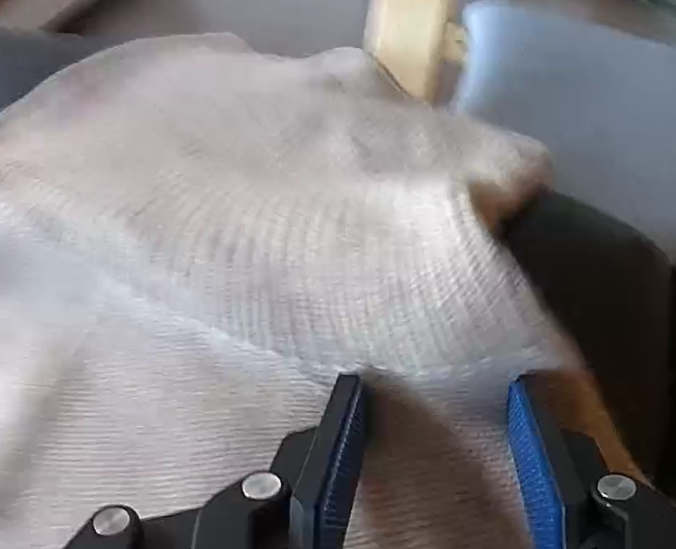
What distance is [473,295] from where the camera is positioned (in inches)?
4.86

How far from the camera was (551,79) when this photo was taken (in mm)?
406

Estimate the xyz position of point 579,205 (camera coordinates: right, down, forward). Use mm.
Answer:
(96, -28, 188)

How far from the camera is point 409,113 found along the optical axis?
0.190 metres

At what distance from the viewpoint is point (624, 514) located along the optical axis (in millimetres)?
62

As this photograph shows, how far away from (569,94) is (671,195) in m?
0.137

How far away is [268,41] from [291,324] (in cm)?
145.2

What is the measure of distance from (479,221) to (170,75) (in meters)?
0.167

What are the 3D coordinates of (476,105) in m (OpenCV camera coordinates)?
(0.108, -0.136, 0.382)

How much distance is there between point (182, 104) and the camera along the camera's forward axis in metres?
0.204

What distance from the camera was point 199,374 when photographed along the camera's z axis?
128 mm

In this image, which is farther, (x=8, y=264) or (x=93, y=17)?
(x=93, y=17)

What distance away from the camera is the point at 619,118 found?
369 mm

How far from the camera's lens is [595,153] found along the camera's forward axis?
0.336m

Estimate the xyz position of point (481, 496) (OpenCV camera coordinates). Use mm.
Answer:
(29, 48, 99)

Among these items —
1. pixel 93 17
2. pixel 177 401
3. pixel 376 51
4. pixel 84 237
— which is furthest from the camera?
pixel 93 17

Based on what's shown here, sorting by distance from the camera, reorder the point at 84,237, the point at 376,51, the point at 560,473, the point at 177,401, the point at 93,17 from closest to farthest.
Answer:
the point at 560,473 → the point at 177,401 → the point at 84,237 → the point at 376,51 → the point at 93,17

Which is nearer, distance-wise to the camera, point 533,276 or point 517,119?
point 533,276

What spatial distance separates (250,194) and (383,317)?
0.210ft

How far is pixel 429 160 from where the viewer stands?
16.5 cm

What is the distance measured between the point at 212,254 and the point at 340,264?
0.123 ft

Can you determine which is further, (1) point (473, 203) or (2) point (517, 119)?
(2) point (517, 119)
